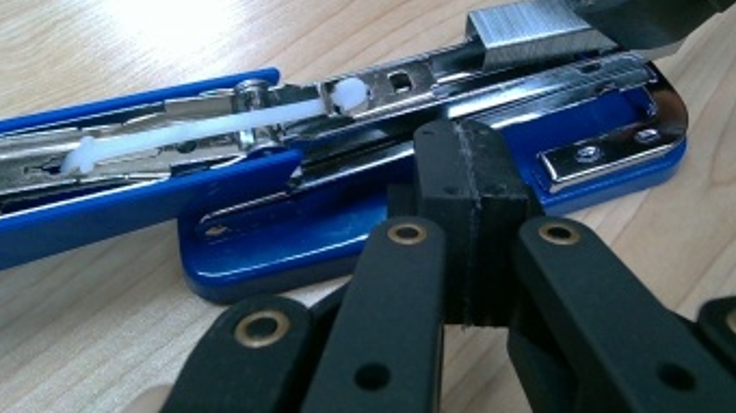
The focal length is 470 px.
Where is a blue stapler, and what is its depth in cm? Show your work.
Position in the image: (271, 189)
Endpoints: (291, 84), (335, 274)
Size in the image = sqrt((335 - 291)^2 + (274 - 84)^2) = 195 px
Physical size: about 4.3 cm
Depth = focal length * physical size / size in the image = 470 * 4.3 / 195 = 10.4 cm
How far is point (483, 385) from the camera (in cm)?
9.9
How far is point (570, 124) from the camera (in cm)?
11.7
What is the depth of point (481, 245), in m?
0.064
